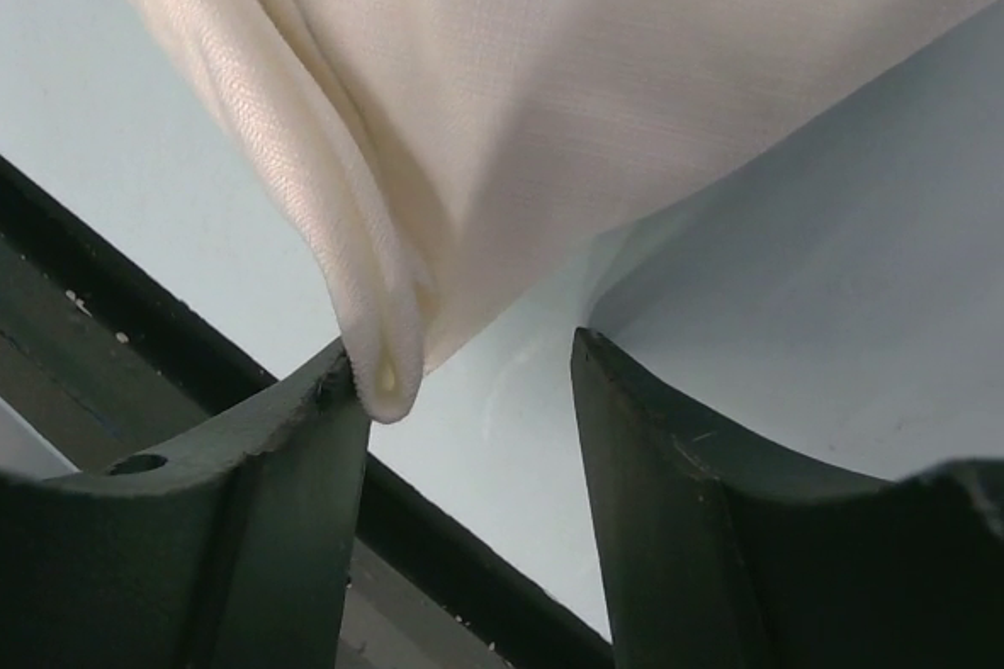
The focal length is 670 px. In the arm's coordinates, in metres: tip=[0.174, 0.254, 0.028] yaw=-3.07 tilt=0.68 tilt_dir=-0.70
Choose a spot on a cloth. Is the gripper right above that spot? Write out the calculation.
Cloth: at (473, 61)
Where the gripper would land: (473, 341)
Error right in the image ≈ 0.001 m
Error up in the image ≈ 0.061 m
Image right, in the arm's axes = (cos(yaw), sin(yaw)) = (cos(-3.07), sin(-3.07)) = (-0.997, -0.072)
Image up, in the arm's axes = (-sin(yaw), cos(yaw)) = (0.072, -0.997)
Move = error right × image right + error up × image up = 0.001 × (-0.997, -0.072) + 0.061 × (0.072, -0.997) = (0.003, -0.061) m
New position = tip + move = (0.174, 0.254) + (0.003, -0.061) = (0.177, 0.193) m
Length of the move = √(0.003² + (-0.061)²) = 0.061 m
Lined up (within 0.02 m)? 0.061 ≥ 0.02, so no
